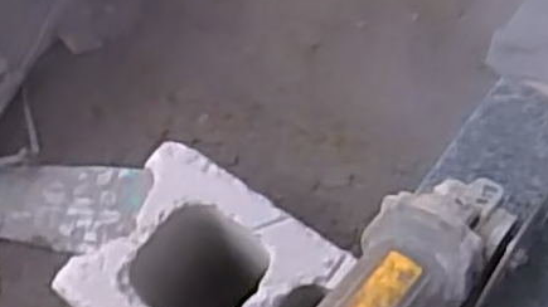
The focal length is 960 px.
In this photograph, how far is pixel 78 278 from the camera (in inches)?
27.45

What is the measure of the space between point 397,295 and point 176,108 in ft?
1.536

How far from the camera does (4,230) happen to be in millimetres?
929

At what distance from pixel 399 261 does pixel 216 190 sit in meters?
0.194

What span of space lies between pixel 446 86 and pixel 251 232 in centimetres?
32.3

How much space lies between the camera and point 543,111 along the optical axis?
0.682 metres

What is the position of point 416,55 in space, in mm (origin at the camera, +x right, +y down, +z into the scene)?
(142, -98, 956)

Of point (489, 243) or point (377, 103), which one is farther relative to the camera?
point (377, 103)

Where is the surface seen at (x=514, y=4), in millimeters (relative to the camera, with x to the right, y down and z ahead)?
(240, -150, 946)

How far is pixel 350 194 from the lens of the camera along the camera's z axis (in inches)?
35.66

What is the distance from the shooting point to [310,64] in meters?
0.973

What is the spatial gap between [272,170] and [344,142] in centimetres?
7.5

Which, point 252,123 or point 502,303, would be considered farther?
point 252,123

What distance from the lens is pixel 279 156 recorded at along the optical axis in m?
0.937

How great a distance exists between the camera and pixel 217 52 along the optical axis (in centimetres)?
99.6

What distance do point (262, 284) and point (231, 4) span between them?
416mm

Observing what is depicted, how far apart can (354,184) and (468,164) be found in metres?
0.241

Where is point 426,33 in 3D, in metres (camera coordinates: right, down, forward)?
(0.153, -0.121, 0.962)

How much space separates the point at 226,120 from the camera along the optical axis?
0.955 meters

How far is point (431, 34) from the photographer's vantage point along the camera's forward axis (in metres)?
0.960

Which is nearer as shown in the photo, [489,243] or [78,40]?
[489,243]
